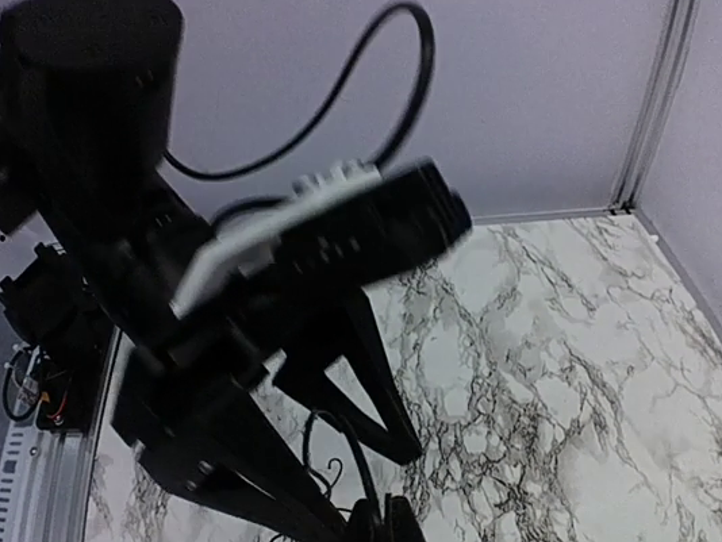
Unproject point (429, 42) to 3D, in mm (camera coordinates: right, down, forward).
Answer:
(76, -263, 488)

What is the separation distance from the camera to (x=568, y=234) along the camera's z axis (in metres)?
0.58

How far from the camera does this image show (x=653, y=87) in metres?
0.53

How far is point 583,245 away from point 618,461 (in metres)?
0.30

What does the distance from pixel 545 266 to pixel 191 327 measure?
48.6 cm

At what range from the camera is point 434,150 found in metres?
0.59

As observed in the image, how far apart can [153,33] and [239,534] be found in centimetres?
36.3

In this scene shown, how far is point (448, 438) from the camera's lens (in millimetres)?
394

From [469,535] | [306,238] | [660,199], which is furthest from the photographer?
[660,199]

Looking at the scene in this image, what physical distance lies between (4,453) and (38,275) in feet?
0.69

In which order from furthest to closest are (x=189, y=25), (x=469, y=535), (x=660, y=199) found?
(x=660, y=199), (x=189, y=25), (x=469, y=535)

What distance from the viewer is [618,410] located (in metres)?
0.40

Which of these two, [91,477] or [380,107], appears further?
[380,107]

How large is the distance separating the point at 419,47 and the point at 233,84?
0.721 feet

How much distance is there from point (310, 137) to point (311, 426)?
34.4 cm

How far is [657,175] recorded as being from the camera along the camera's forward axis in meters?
0.59

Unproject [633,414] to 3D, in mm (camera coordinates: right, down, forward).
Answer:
(269, 141, 392)

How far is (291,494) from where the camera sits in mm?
135

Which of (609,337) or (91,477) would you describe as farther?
(609,337)

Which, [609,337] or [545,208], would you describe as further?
[545,208]

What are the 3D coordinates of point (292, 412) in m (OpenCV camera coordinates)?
(-0.064, 0.132, 0.419)

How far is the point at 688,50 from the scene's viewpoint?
46.5 cm

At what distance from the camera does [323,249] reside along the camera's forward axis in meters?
0.12
